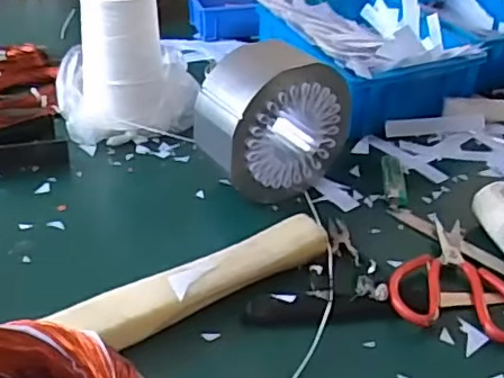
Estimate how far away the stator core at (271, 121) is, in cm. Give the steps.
Edges: (271, 40), (271, 203)
True size ≈ 16.6 cm
Size in the image = 203 - 40 = 163 px
Focal length ≈ 650 px
Depth = focal length × true size / size in the image = 650 × 16.6 / 163 = 66.2 cm
